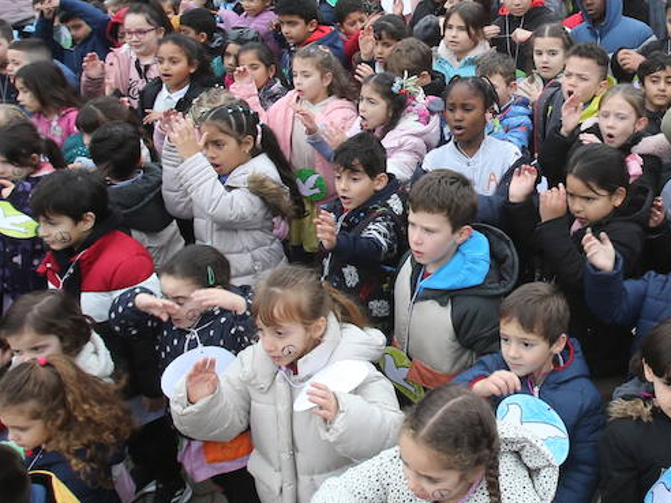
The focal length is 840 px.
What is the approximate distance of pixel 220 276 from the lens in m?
3.60

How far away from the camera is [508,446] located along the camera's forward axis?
251 cm

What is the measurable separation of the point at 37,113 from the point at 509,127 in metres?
2.79

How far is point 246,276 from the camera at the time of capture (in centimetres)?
422

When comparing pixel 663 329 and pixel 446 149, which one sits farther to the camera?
pixel 446 149

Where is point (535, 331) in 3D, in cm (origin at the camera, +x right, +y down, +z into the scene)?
(65, 26, 271)

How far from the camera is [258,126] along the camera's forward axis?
4478mm

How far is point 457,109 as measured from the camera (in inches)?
156

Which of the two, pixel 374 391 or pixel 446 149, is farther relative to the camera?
pixel 446 149

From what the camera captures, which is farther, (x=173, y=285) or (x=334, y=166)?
(x=334, y=166)

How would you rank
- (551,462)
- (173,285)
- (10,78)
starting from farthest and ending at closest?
(10,78) > (173,285) > (551,462)

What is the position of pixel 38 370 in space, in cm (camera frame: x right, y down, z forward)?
(-94, 37, 318)

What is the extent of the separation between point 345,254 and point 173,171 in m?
0.96

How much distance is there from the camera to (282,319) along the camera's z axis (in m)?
2.95

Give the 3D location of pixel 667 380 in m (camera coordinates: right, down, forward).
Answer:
(0.99, 0.40, 2.43)

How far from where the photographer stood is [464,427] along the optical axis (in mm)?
2313

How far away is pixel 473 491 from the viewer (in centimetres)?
246

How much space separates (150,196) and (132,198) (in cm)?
8

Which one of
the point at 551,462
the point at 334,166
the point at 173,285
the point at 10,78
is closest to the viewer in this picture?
the point at 551,462

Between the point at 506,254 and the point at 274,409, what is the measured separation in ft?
3.34

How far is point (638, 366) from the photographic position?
9.04 ft

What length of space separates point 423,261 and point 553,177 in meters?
1.31

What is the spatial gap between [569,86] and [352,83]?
1.39m
